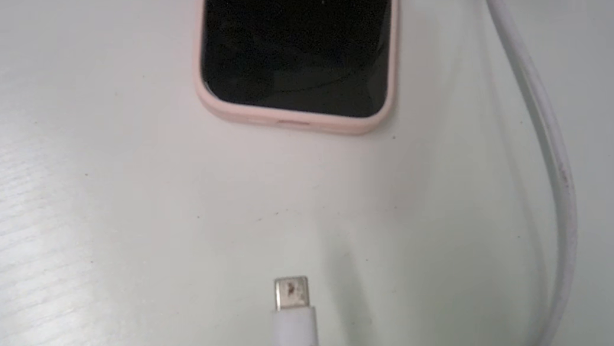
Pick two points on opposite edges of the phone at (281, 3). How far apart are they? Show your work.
Real span ≈ 8.0 cm
Endpoints: (202, 1), (396, 6)
Span in the image = sqrt((396 - 202)^2 + (6 - 1)^2) = 194 px
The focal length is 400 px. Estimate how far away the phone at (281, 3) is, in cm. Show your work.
Distance = focal length * real span / span in the image = 400 * 8.0 / 194 = 16.5 cm
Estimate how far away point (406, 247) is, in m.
0.17
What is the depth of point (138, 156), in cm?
14.8
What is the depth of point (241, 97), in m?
0.15
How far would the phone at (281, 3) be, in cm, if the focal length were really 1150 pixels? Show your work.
Distance = focal length * real span / span in the image = 1150 * 8.0 / 194 = 47.4 cm
